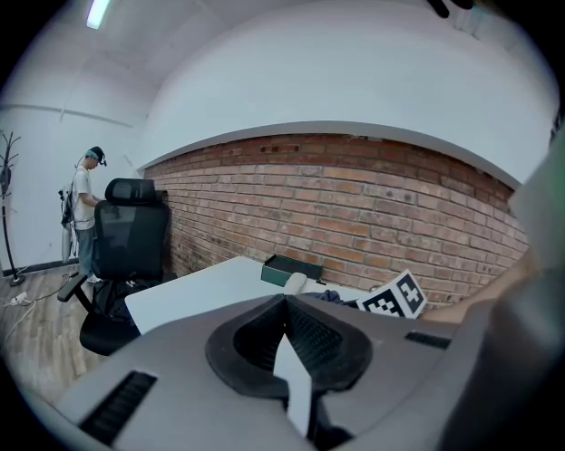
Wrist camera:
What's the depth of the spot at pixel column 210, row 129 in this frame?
Around 26.6 inches.
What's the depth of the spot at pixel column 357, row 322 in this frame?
Around 2.4 inches.
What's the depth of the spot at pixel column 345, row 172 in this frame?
Around 21.8 inches.
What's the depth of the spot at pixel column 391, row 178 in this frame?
Around 18.8 inches.
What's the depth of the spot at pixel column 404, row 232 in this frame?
Around 18.4 inches.
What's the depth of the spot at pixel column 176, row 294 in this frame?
Around 14.1 inches.
